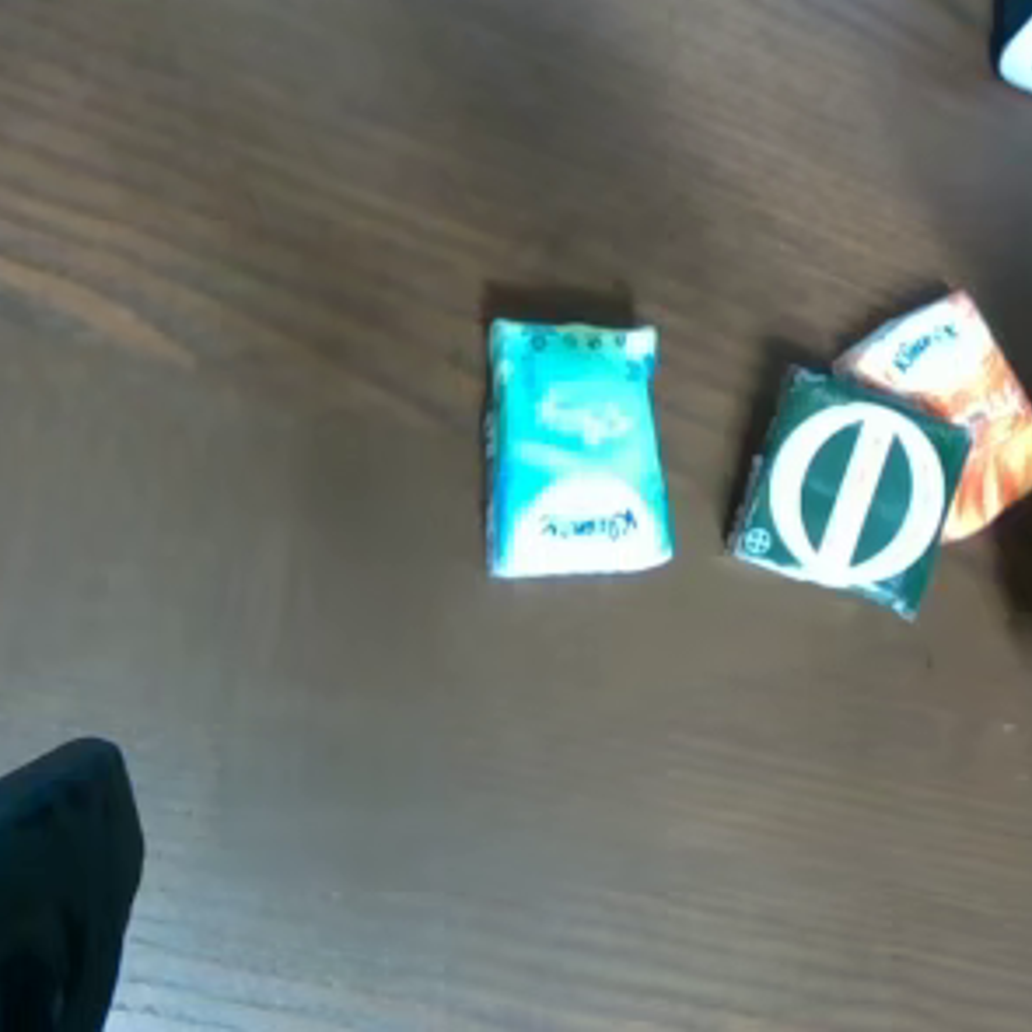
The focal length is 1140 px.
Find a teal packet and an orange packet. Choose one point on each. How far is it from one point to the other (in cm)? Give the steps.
Teal packet: at (578, 488), depth: about 33.0 cm
Orange packet: at (928, 355), depth: about 39.0 cm
Offset across the image: about 12.2 cm
Depth offset = 39.0 - 33.0 = 6.0 cm
Straight-line distance = sqrt(offset across the image^2 + depth offset^2) = sqrt(12.2^2 + 6.0^2) = 13.6 cm
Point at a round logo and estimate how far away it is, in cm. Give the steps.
Position in the image: (890, 439)
Edges: (836, 407), (879, 580)
Span in the image = sqrt((879 - 836)^2 + (580 - 407)^2) = 178 px
Actual span: about 5.6 cm
Depth = focal length * actual span / span in the image = 1140 * 5.6 / 178 = 35.9 cm
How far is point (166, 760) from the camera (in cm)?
30.7
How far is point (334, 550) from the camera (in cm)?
33.4
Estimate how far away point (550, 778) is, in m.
0.342
